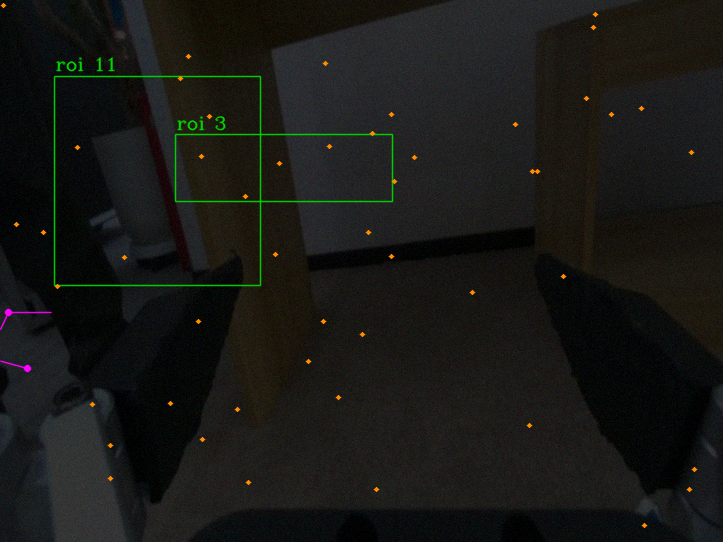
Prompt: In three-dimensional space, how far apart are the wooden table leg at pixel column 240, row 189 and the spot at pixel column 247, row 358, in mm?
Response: Estimated: 250 millimeters.

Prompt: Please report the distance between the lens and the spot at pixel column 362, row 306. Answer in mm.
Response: That's 1053 millimeters.

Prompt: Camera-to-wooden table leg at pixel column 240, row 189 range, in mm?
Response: 710 millimeters, roughly.

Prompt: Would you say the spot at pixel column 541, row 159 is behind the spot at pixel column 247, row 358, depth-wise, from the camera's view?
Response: yes

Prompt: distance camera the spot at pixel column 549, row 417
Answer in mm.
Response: 623 millimeters.

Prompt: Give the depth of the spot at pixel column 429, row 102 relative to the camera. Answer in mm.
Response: Maybe 1100 millimeters.

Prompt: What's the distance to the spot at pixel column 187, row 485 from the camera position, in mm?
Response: 659 millimeters, roughly.

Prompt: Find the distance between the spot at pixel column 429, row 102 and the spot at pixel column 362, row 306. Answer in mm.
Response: Looks like 509 millimeters.

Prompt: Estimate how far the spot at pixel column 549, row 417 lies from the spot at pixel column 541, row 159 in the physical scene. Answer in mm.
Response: Straight line: 507 millimeters.

